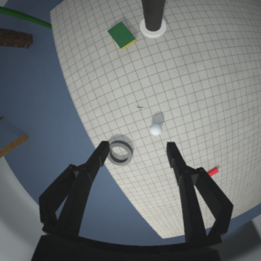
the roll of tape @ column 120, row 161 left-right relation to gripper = left
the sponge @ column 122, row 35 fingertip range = 37.1 cm
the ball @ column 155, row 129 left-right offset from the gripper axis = right by 4.2 cm
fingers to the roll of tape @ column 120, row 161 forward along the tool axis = 27.3 cm
